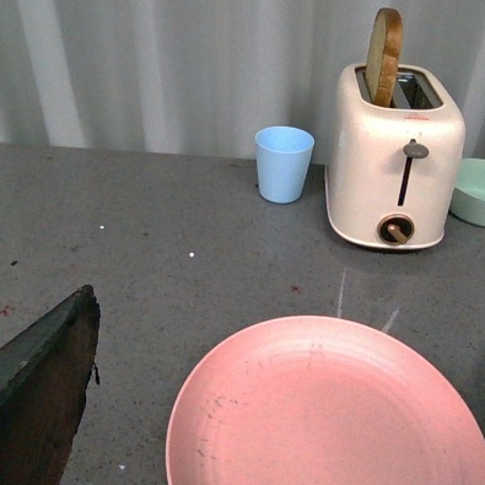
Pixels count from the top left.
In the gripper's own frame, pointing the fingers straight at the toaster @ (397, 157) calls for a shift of 14 cm right and 14 cm down.
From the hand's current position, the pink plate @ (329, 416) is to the right.
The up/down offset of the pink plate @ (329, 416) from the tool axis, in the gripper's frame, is 28 cm down.
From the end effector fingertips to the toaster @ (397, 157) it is 42 cm.
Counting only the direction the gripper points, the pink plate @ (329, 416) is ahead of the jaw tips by 18 cm.
